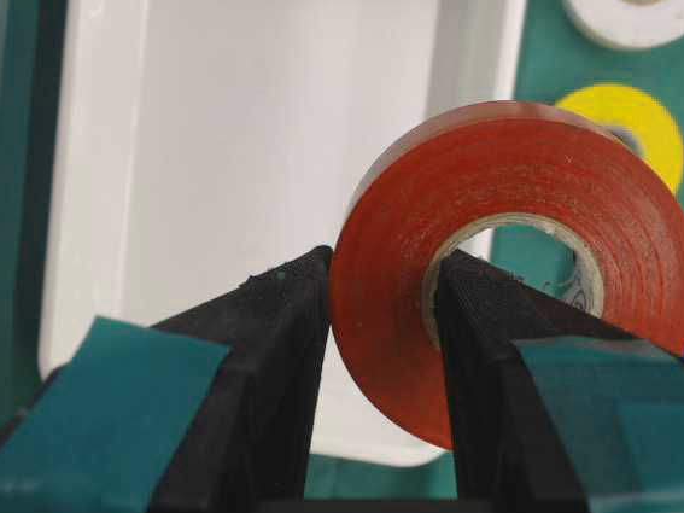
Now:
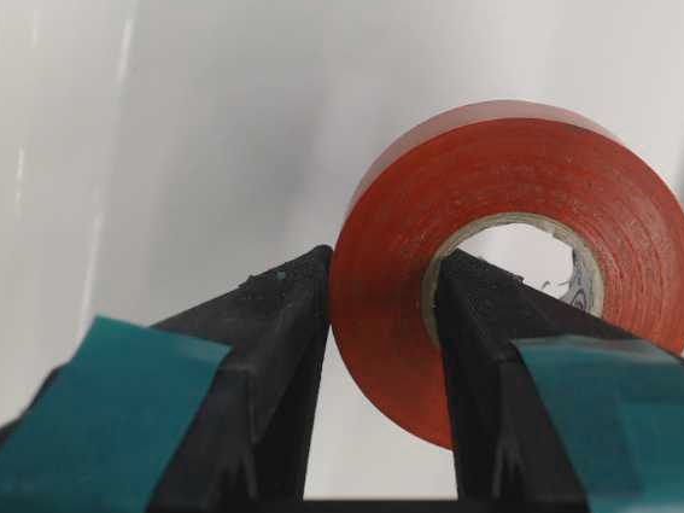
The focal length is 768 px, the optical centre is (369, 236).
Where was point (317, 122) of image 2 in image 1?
[235, 141]
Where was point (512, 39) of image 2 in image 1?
[328, 90]
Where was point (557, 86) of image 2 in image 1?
[353, 111]
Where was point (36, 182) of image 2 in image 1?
[96, 183]
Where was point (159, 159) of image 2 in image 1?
[157, 168]
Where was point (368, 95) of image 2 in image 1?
[259, 125]
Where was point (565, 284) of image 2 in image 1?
moved
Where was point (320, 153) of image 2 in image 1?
[238, 157]
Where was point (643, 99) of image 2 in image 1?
[397, 114]
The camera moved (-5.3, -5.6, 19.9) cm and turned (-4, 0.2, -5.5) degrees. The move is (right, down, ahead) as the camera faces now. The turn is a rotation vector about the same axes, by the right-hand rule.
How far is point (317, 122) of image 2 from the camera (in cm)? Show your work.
Match in image 1: (235, 141)
Lens distortion: small
Corrected for the turn = (235, 141) rotated by (4, -0.2, 5.5) degrees = (243, 73)
Disparity in x = 243 - 317 = -74 px
Pixels from centre = 243 - 369 = -126 px
Depth = (focal length * move right - pixels from centre * move ahead) / disparity = (768 * (-5.3) - (-126) * 19.9) / (-74) = (-4070.4 - (-2507.4)) / (-74) = -1563 / (-74) = 21.1 cm
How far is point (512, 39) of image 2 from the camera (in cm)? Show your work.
Match in image 1: (328, 90)
Lens distortion: small
Corrected for the turn = (328, 90) rotated by (4, -0.2, 5.5) degrees = (342, 30)
Disparity in x = 342 - 512 = -170 px
Pixels from centre = 342 - 369 = -27 px
Depth = (focal length * move right - pixels from centre * move ahead) / disparity = (768 * (-5.3) - (-27) * 19.9) / (-170) = (-4070.4 - (-537.3)) / (-170) = -3533.1 / (-170) = 20.8 cm
